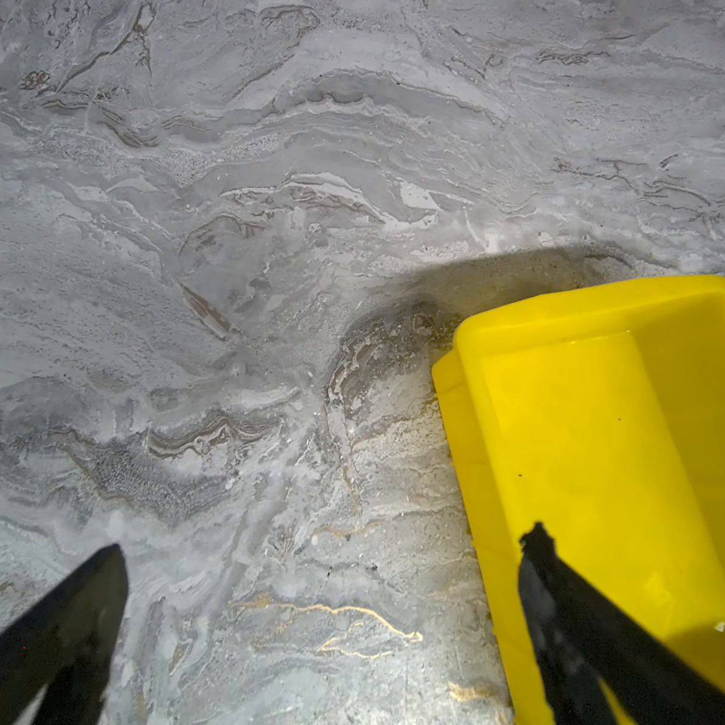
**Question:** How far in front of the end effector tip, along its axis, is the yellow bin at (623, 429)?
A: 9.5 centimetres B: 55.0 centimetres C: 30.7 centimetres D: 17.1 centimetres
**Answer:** D

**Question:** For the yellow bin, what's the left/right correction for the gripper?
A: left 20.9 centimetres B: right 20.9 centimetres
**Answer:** B

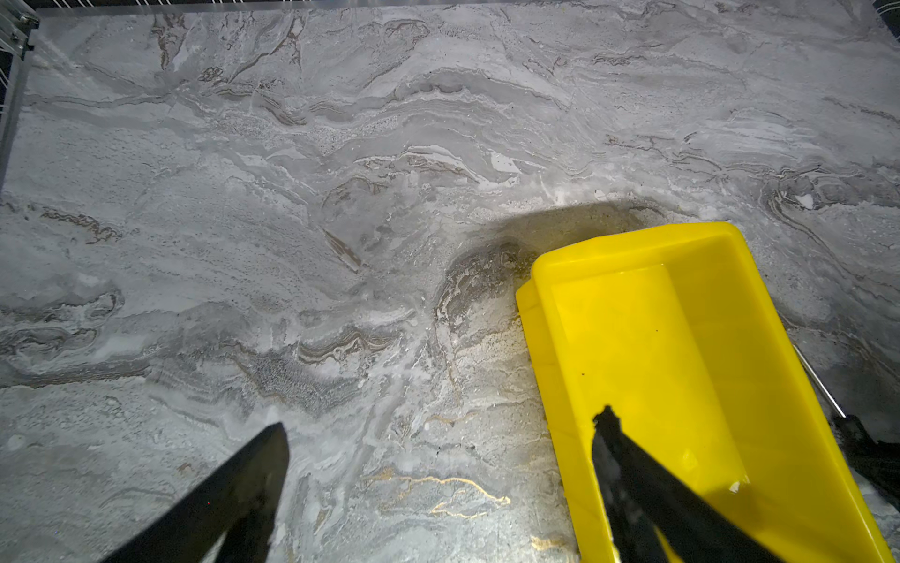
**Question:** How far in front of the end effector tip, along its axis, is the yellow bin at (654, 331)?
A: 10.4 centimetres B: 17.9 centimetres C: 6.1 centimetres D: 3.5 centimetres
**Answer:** B

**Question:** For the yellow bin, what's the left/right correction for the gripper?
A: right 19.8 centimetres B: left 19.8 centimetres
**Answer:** A

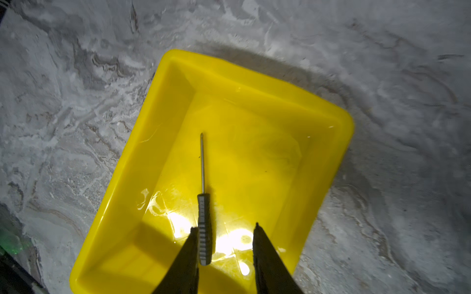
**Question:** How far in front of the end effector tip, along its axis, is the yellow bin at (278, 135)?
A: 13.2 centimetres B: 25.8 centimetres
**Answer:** A

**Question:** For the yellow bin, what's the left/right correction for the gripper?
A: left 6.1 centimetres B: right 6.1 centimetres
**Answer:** B

